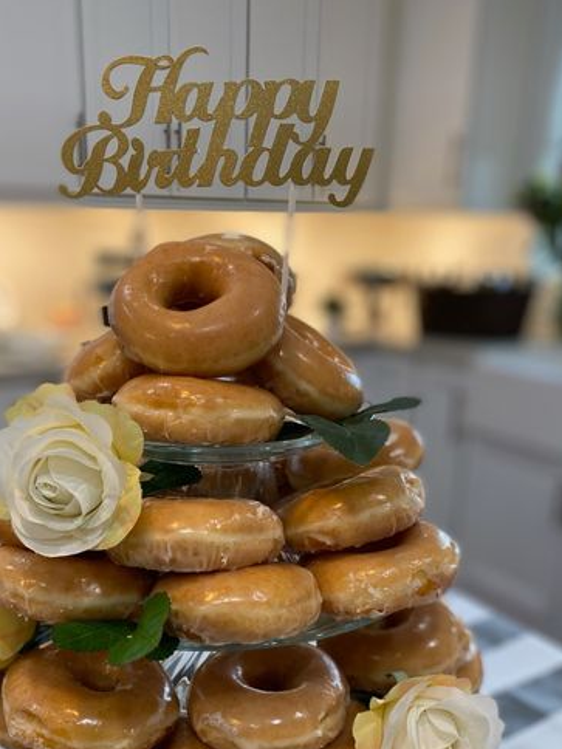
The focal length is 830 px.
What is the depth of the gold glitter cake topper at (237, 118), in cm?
52.9
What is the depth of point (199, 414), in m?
0.528
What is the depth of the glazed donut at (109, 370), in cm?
59.9
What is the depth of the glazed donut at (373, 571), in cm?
54.2
